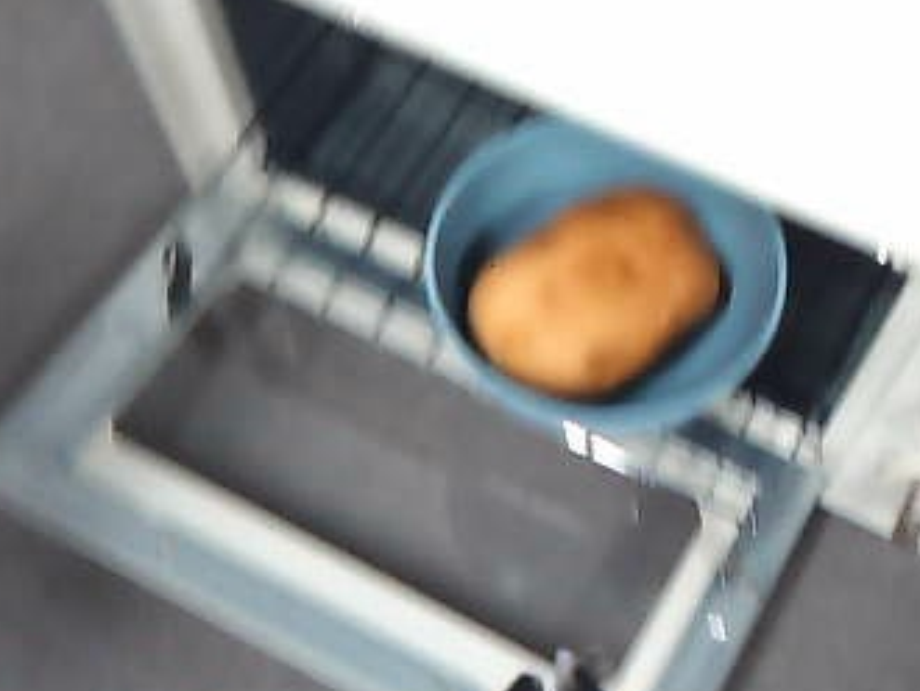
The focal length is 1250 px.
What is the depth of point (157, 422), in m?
0.535
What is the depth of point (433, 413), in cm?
54.1
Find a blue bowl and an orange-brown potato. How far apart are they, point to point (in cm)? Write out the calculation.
Blue bowl: pixel (545, 165), depth ≈ 43.2 cm
Orange-brown potato: pixel (581, 305), depth ≈ 40.2 cm
Gap in the image plane ≈ 5.3 cm
Depth gap = 43.2 - 40.2 = 3.0 cm
Total distance = √(gap in the image plane² + depth gap²) = √(5.3² + 3.0²) = 6.1 cm
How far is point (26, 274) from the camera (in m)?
0.558
